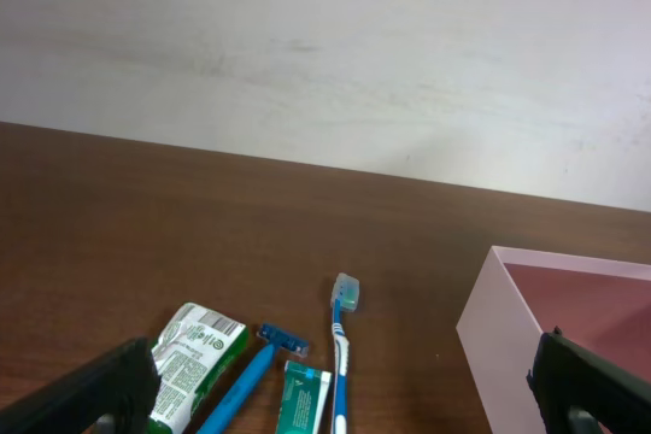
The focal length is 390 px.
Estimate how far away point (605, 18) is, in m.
0.53
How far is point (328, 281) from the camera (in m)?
0.39
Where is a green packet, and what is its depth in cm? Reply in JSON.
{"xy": [204, 338], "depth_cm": 26.2}
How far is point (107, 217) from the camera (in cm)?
41.5
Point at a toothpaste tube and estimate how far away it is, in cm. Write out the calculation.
Position in the image: (308, 381)
Endpoints: (283, 397), (324, 402)
Size in pixels = √((324 - 283)² + (402 - 397)²) = 41 px
True size ≈ 2.7 cm
Depth = focal length · true size / size in pixels = 390 · 2.7 / 41 = 25.7 cm
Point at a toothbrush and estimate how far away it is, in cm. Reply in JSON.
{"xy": [345, 291], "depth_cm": 35.6}
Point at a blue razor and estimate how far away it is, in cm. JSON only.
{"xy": [281, 339], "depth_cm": 30.0}
